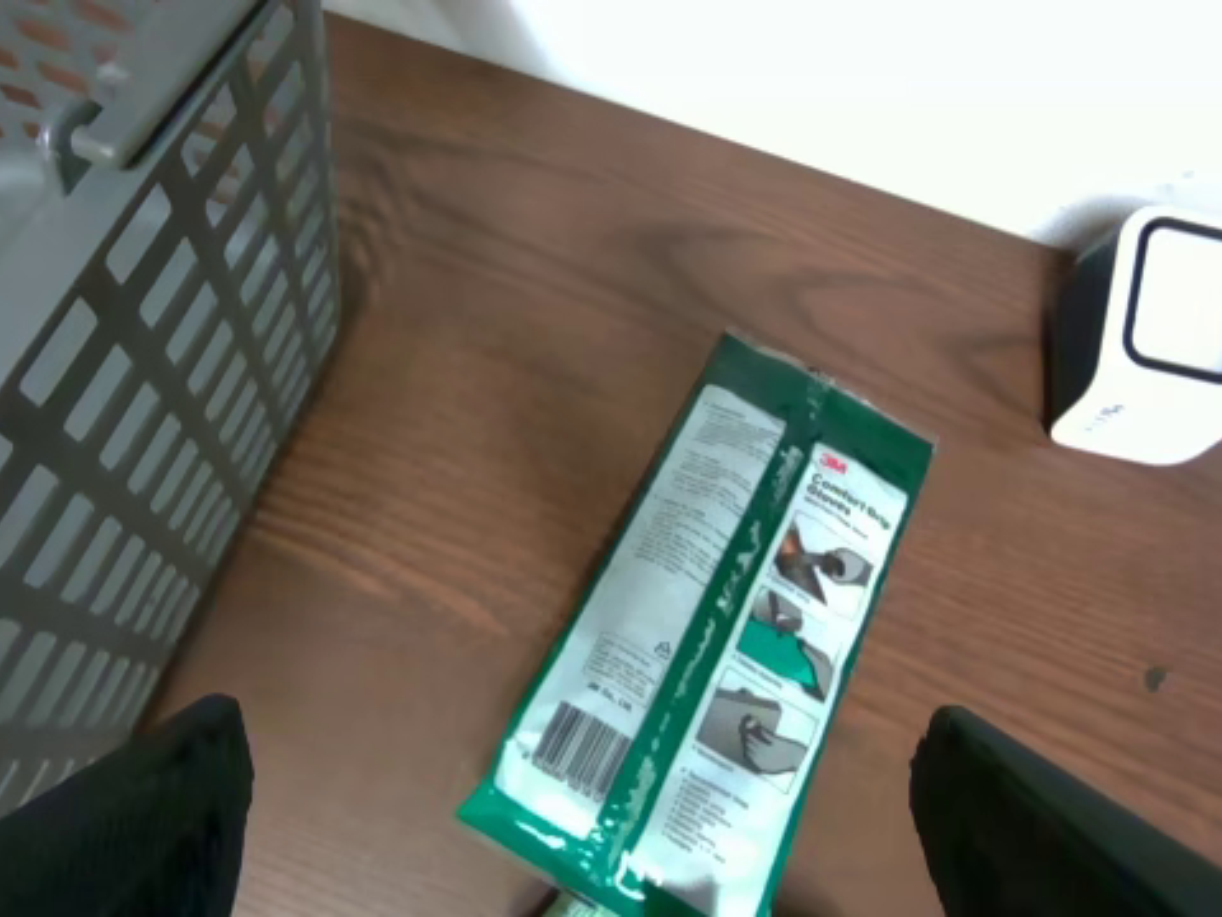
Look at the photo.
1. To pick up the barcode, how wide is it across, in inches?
1.4
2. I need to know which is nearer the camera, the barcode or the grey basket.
grey basket
